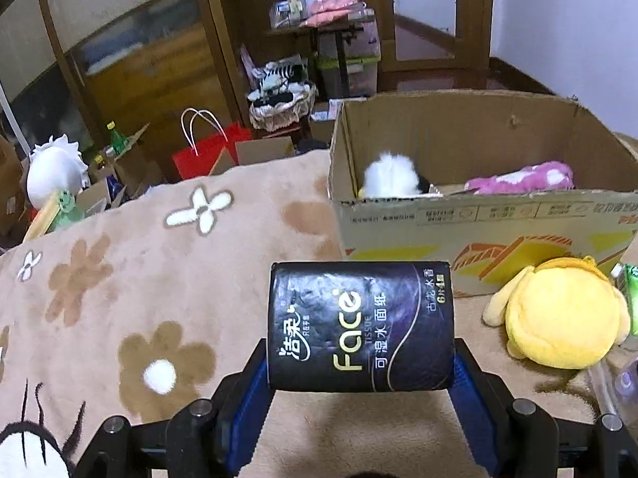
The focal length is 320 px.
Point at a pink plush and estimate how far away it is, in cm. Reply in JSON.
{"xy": [522, 178], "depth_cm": 26.0}
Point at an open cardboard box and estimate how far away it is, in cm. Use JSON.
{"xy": [491, 225], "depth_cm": 17.9}
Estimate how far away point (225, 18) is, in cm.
82.4
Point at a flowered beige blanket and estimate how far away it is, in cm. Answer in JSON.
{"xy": [108, 287], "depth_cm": 29.0}
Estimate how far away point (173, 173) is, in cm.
121.9
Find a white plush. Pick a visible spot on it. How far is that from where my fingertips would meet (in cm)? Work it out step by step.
Where the fingertips would meet: at (361, 345), depth ≈ 13.1 cm
White plush: at (392, 176), depth ≈ 27.0 cm
Ahead = object depth − fingertip depth = 27.0 − 13.1 = 13.9 cm
Right of the fingertips ≈ 2.7 cm
Down from the fingertips ≈ -11.0 cm
Distance = √(ahead² + right² + down²) = √(13.9² + 2.7² + (-11.0)²) = 17.9 cm
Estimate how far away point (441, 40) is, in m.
1.609
